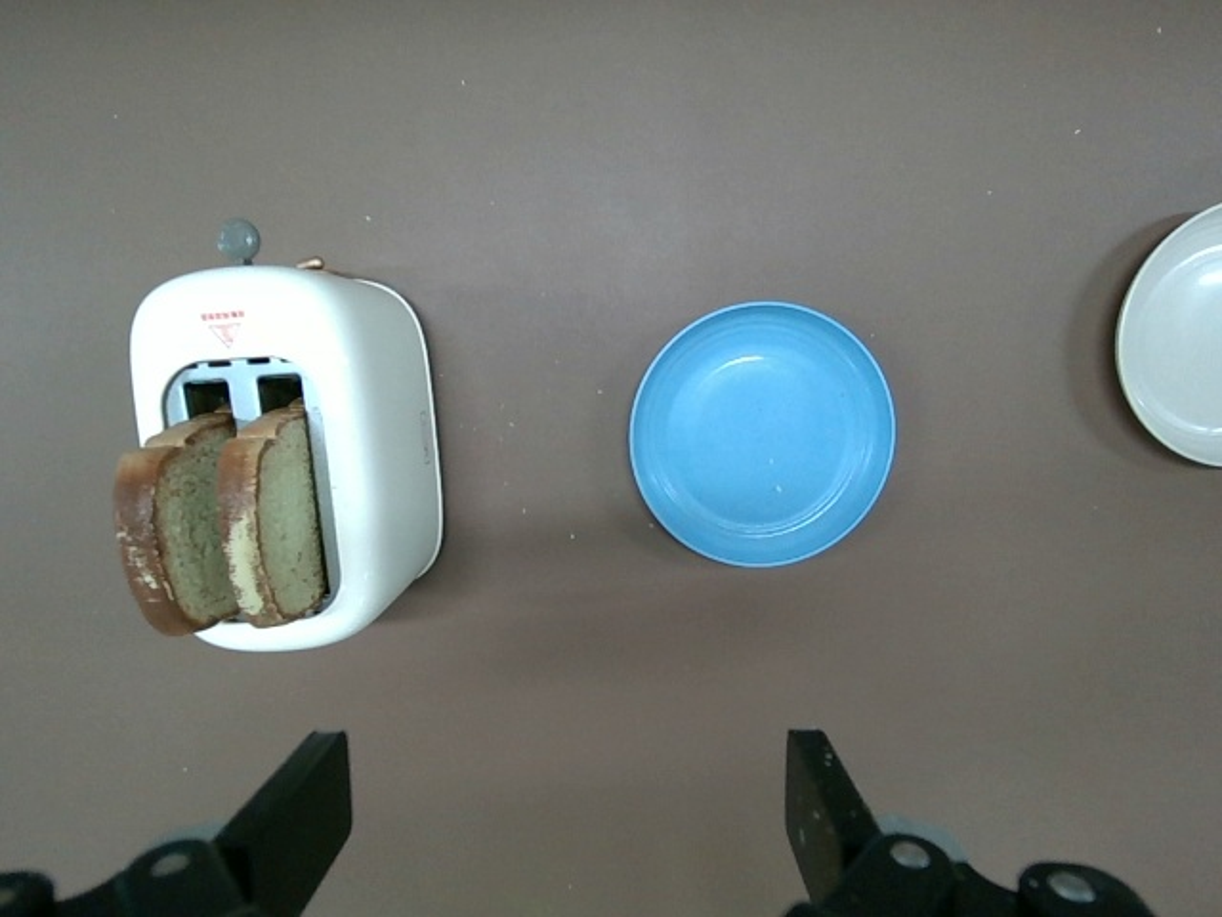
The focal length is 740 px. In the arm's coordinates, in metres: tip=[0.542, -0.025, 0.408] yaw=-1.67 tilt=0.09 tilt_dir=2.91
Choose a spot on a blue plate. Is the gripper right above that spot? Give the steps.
Blue plate: pixel (760, 438)
Spot straight below the gripper: (610, 452)
Offset right in the image ≈ 0.115 m
Offset up in the image ≈ 0.008 m
Image right, in the arm's axes = (cos(yaw), sin(yaw)) = (cos(-1.67), sin(-1.67)) = (-0.099, -0.995)
Image up, in the arm's axes = (-sin(yaw), cos(yaw)) = (0.995, -0.099)
Move = offset right · image right + offset up · image up = 0.115 · (-0.099, -0.995) + 0.008 · (0.995, -0.099) = (-0.003, -0.115) m
Target = tip + move = (0.542, -0.025) + (-0.003, -0.115) = (0.539, -0.140) m
Length of the move = √((-0.003)² + (-0.115)²) = 0.115 m
Lined up (within 0.02 m)? 0.115 ≥ 0.02, so no
